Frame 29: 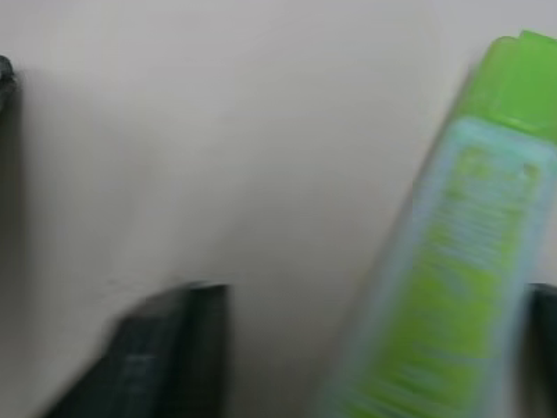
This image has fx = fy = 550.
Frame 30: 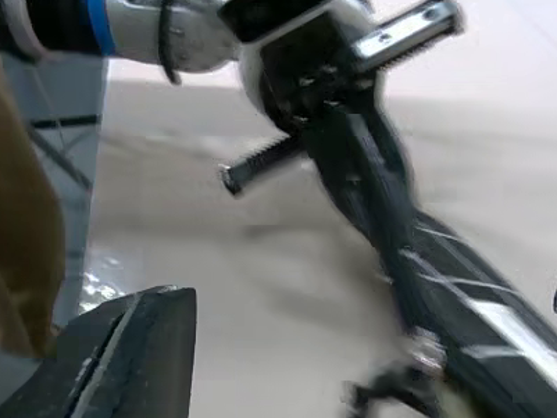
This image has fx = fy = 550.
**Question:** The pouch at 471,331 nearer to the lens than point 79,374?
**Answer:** No.

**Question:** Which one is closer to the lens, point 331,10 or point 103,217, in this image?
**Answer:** point 331,10

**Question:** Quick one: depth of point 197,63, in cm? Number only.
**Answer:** 31.5

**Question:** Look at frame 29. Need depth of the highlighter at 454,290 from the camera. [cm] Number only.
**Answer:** 8.9

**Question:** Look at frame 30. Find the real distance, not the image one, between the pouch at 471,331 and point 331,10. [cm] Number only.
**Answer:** 13.5

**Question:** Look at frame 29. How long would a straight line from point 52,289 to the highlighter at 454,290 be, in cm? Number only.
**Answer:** 7.5

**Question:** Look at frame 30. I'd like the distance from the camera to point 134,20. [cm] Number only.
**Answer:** 29.7

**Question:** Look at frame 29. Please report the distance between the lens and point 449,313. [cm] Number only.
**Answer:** 8.5

